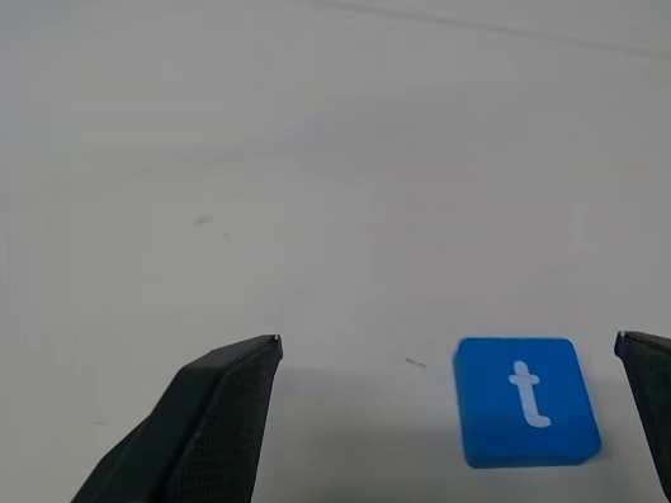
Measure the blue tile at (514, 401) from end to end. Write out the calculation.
Actual size ≈ 3.2 cm
Edges: (459, 403), (588, 399)
Size in the image = √((588 − 459)² + (403 − 399)²) = 129 px
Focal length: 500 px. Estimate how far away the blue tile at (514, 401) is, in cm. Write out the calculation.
Depth = focal length × actual size ÷ size in the image = 500 × 3.2 ÷ 129 = 12.4 cm
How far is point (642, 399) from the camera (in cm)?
9.4
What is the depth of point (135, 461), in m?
0.060
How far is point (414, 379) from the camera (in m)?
0.131
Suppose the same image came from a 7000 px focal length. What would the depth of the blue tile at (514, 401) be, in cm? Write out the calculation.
Depth = focal length × actual size ÷ size in the image = 7000 × 3.2 ÷ 129 = 173.6 cm
